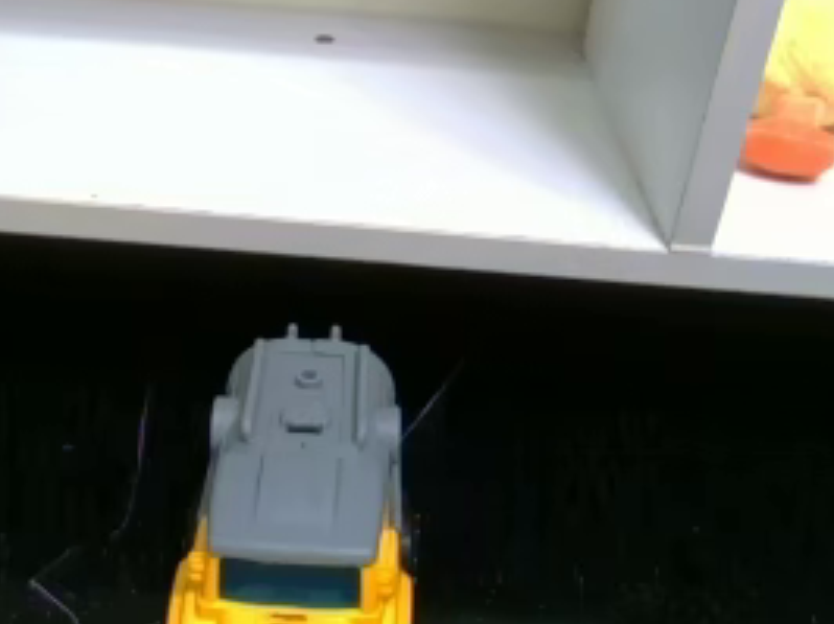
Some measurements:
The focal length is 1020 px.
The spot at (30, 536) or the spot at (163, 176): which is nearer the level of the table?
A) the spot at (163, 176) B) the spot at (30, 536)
B)

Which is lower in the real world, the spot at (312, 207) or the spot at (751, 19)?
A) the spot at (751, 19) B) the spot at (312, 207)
B)

